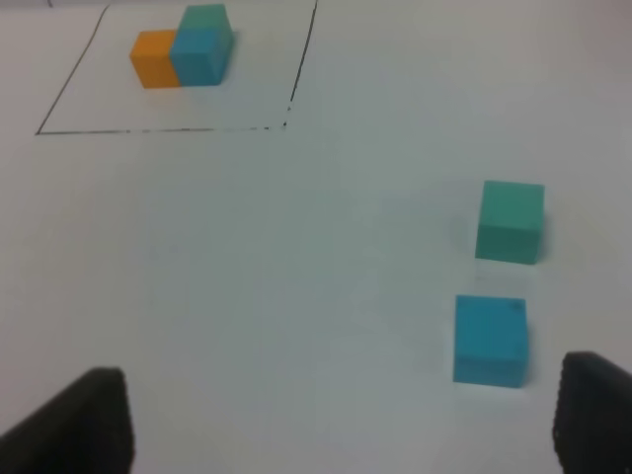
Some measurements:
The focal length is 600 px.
Can you estimate how wide the green cube @ (511, 222) actually is?
a: 13.9 centimeters
b: 4.1 centimeters
c: 7.5 centimeters
d: 25.7 centimeters
b
I'd like the distance from the camera to the blue cube @ (491, 339).
a: 54.1 centimeters
b: 34.9 centimeters
b
depth from camera for the template
a: 29.5 centimeters
b: 55.9 centimeters
b
Where along the depth axis is the green cube @ (511, 222), counting from the camera?
a: 39.3 centimeters
b: 87.1 centimeters
c: 129.7 centimeters
d: 58.5 centimeters
a
